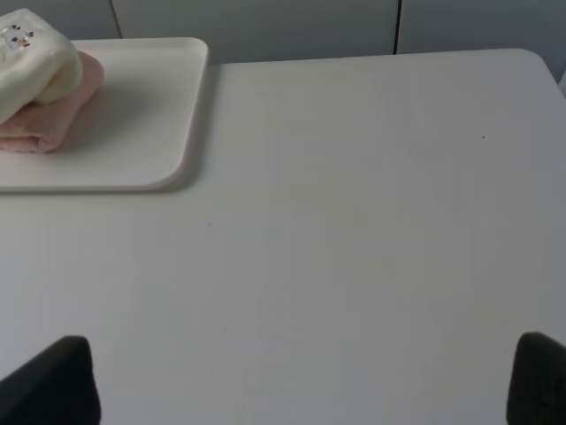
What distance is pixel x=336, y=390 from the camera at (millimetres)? 371 mm
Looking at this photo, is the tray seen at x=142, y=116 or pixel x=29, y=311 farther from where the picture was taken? the tray seen at x=142, y=116
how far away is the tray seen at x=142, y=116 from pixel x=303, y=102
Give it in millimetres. 179 mm
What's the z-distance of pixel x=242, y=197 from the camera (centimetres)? 50.1 cm
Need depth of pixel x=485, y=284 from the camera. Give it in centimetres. 42.2 cm
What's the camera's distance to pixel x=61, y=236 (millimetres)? 482 mm
